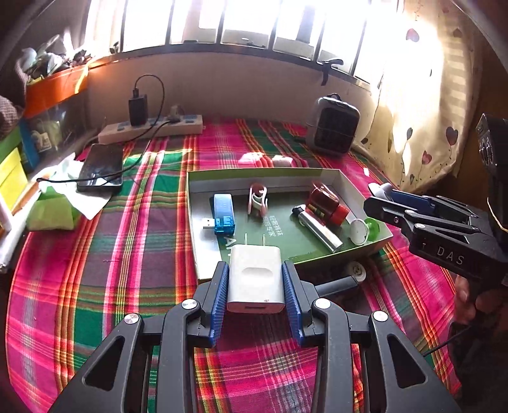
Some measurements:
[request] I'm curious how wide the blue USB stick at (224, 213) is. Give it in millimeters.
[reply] Looks like 23 mm.
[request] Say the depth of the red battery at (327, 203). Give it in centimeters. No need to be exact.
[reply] It's 24 cm away.
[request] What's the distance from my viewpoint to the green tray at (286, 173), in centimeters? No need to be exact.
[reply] About 27 cm.
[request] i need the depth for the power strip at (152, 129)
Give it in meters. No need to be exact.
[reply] It's roughly 0.35 m from the lens.
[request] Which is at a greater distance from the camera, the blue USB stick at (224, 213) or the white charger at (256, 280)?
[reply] The blue USB stick.
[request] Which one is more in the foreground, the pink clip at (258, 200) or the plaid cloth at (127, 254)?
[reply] Looks like the plaid cloth.
